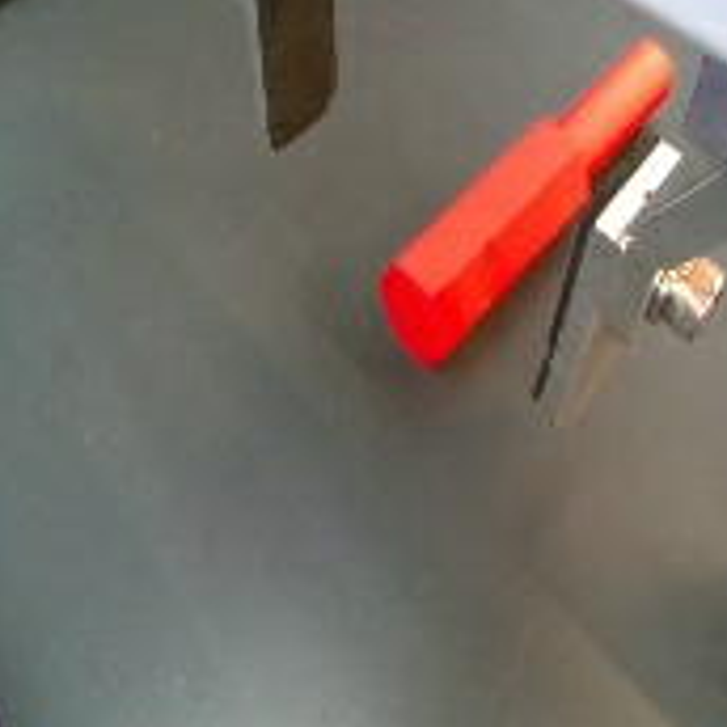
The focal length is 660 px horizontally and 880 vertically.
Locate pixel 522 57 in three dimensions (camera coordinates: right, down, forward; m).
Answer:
(0.052, -0.075, 0.214)

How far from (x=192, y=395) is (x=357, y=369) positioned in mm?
40

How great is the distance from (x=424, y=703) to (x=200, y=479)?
6.1 cm

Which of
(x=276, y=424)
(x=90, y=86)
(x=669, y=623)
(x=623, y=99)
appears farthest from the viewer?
(x=90, y=86)

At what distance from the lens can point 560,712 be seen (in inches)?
4.82

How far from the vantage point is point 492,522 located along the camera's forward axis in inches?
5.54

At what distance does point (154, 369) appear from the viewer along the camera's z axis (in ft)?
0.54

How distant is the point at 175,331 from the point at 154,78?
83 millimetres

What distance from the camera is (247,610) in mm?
134

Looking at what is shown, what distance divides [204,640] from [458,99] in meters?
0.14

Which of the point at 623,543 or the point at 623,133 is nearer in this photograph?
the point at 623,543

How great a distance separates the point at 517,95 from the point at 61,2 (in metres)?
0.17

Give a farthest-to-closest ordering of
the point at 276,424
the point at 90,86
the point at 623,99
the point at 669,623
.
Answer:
the point at 90,86 > the point at 623,99 > the point at 276,424 > the point at 669,623

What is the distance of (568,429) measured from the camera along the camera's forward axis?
150 mm

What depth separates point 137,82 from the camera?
0.22m

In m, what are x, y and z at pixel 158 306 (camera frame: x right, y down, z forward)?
(-0.053, -0.011, 0.172)

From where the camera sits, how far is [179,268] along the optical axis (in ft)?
0.58

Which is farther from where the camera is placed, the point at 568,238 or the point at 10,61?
the point at 10,61

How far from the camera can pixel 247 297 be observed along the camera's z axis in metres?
0.17

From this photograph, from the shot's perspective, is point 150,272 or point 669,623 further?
point 150,272

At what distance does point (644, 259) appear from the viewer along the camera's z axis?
10.5 cm

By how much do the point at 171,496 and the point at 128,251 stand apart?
61 mm

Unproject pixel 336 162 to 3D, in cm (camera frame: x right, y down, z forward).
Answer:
(-0.8, -4.4, 19.4)
